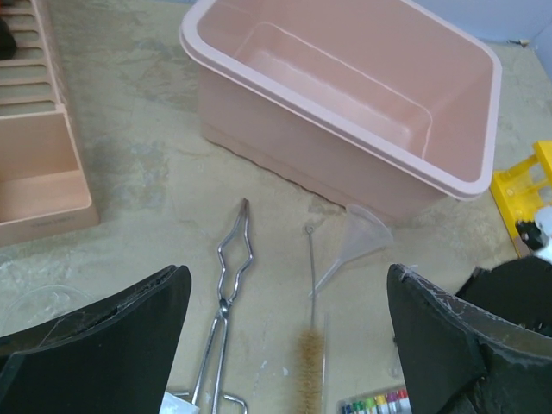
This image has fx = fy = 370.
[request] Can you say whether the translucent funnel must move left to come in line with the gripper, which is not moving? (Y/N)
[reply] Y
[request] Which sideways move, left or right, gets the gripper away from the pink bin at column 350, row 86?
[reply] left
[request] Toward the translucent funnel, does the pink bin at column 350, row 86 need to move up or down in the image?
[reply] down
